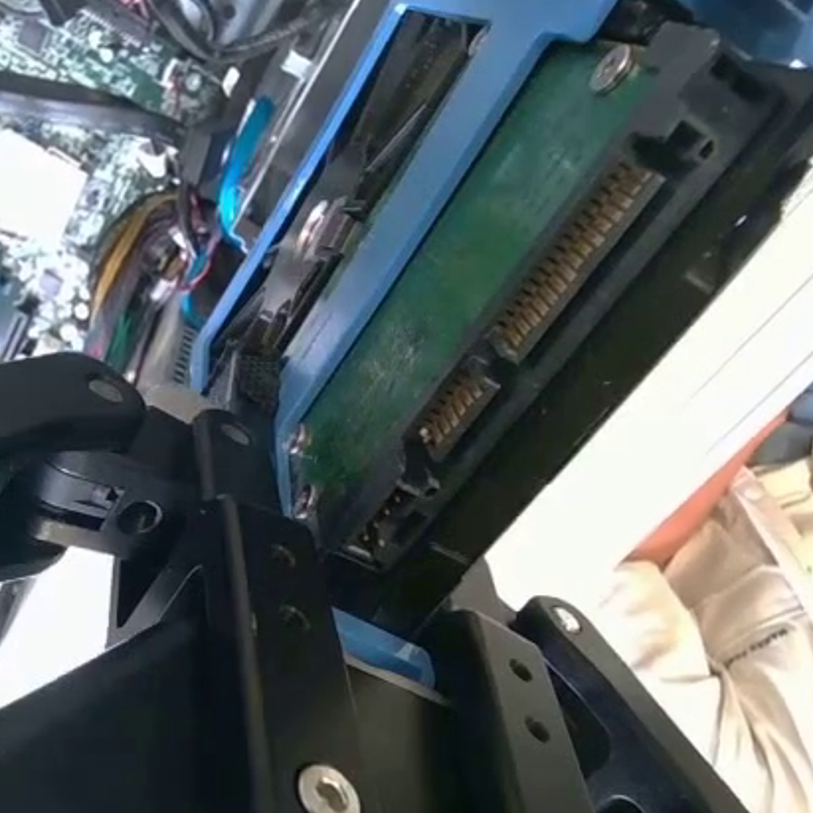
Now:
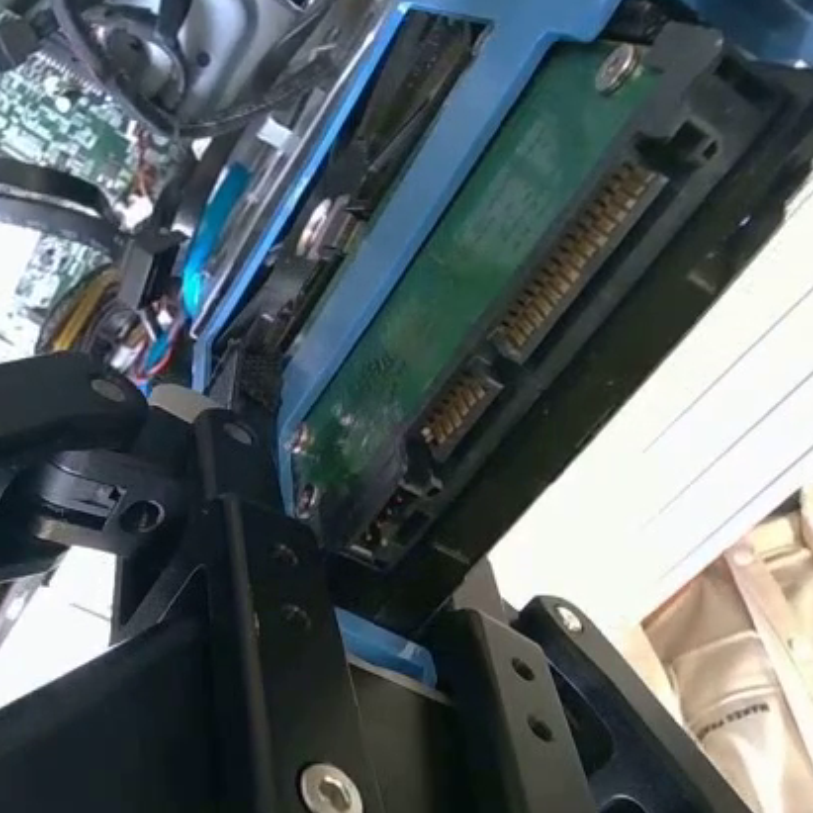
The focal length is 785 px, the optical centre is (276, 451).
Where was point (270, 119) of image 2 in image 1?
[292, 51]
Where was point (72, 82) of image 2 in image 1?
[113, 35]
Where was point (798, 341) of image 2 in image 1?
[789, 261]
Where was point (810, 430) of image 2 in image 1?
[805, 348]
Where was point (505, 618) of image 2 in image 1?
on the gripper
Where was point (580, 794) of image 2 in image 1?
on the gripper
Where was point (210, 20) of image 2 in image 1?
out of view
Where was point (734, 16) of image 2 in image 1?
on the gripper
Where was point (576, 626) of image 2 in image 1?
on the gripper
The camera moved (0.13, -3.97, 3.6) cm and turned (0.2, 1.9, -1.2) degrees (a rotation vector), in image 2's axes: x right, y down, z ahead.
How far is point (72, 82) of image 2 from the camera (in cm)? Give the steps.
In image 1: (113, 35)
Lens distortion: small
Corrected for the turn = (113, 35) rotated by (-0.2, -1.9, 1.2) degrees = (95, 32)
Parallax in y = 32 - 82 = -50 px
Pixels from centre = 32 - 451 = -419 px
Depth = (focal length * move down - pixels from centre * move ahead) / parallax = (785 * (-3.97) - (-419) * 3.6) / (-50) = (-3116.45 - (-1508.4)) / (-50) = -1608.05 / (-50) = 32.2 cm
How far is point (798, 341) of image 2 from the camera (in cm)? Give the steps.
In image 1: (789, 261)
Lens distortion: small
Corrected for the turn = (789, 261) rotated by (-0.2, -1.9, 1.2) degrees = (756, 278)
Parallax in y = 278 - 341 = -63 px
Pixels from centre = 278 - 451 = -173 px
Depth = (focal length * move down - pixels from centre * move ahead) / parallax = (785 * (-3.97) - (-173) * 3.6) / (-63) = (-3116.45 - (-622.8)) / (-63) = -2493.65 / (-63) = 39.6 cm
